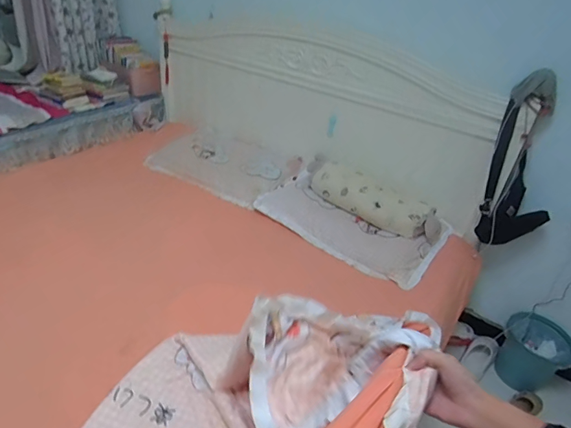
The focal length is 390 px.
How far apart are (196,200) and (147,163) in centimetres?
41.5

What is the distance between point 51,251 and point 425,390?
4.822 feet

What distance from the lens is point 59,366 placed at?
1373mm

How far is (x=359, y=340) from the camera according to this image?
0.908m

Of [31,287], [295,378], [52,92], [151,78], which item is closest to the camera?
[295,378]

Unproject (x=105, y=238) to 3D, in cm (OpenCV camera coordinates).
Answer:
(-74.0, 10.0, 162.1)

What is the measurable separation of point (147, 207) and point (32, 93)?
3.211 feet

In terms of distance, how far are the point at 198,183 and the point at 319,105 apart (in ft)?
2.380

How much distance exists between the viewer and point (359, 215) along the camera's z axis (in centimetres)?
170.0

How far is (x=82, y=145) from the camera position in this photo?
207.2cm

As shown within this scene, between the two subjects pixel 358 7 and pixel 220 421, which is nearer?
pixel 220 421

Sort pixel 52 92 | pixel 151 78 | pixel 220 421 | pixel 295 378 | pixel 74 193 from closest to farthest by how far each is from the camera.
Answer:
1. pixel 295 378
2. pixel 220 421
3. pixel 74 193
4. pixel 52 92
5. pixel 151 78

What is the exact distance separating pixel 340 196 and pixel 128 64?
5.088ft

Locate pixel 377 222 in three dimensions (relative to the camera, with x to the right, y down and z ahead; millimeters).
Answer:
(385, 36, 1644)

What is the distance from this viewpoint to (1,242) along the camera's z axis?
143.0cm

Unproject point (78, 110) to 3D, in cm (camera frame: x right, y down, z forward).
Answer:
(-105.3, -52.8, 199.9)

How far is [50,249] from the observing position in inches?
59.19

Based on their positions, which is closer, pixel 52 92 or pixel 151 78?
pixel 52 92

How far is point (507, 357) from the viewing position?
1724 millimetres

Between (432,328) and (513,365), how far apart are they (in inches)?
31.46

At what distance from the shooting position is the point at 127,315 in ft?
5.181

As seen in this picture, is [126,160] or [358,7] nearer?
[358,7]

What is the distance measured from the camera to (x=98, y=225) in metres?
1.654
